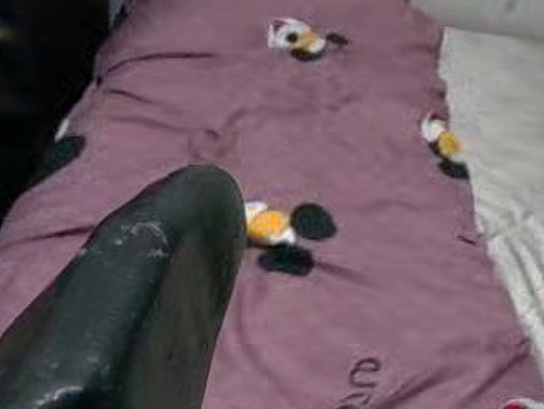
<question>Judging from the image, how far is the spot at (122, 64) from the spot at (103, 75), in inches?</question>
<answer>1</answer>
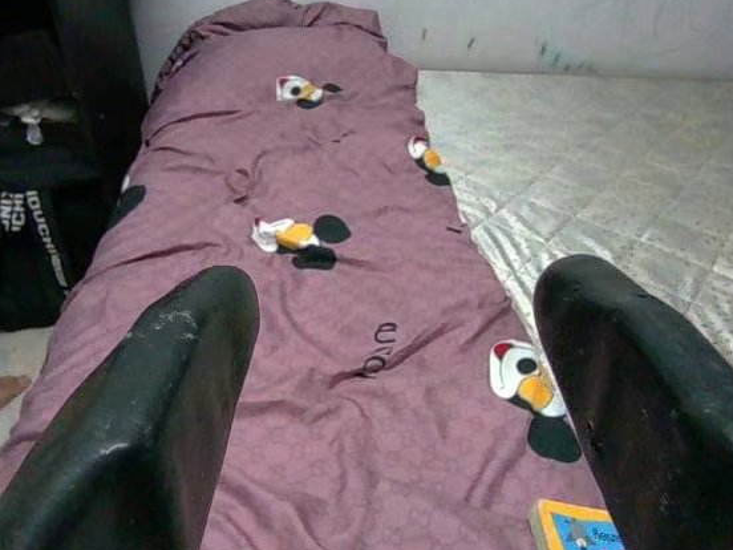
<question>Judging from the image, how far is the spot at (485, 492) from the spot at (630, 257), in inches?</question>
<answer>17</answer>
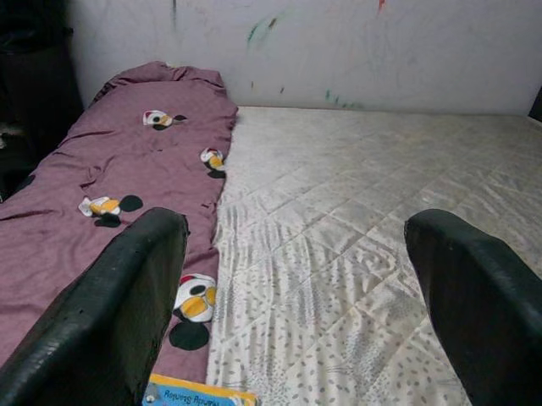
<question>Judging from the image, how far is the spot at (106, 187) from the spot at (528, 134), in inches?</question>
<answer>54</answer>
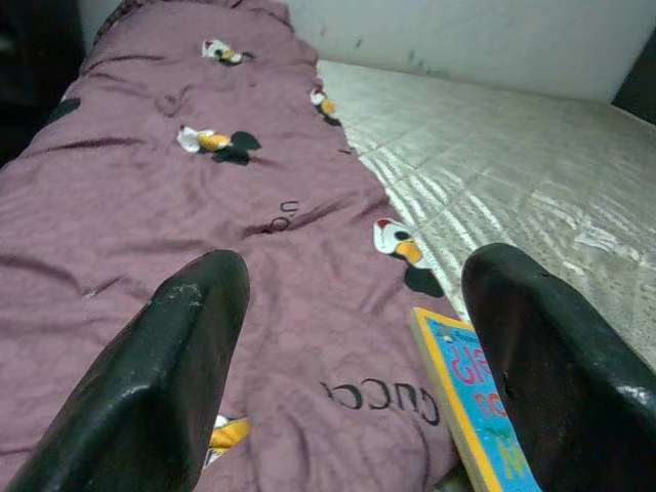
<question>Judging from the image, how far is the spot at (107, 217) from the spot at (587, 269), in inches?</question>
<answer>24</answer>
